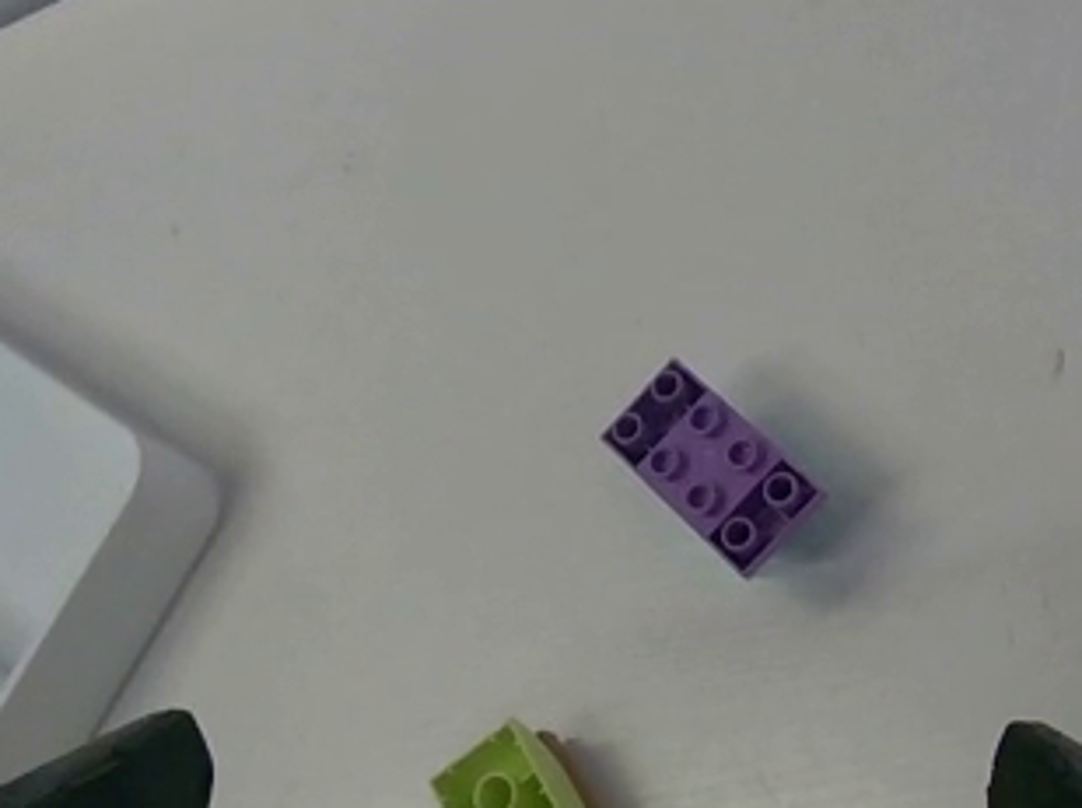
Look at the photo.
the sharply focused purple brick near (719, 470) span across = 0.031 metres
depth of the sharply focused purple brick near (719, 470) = 0.373 metres
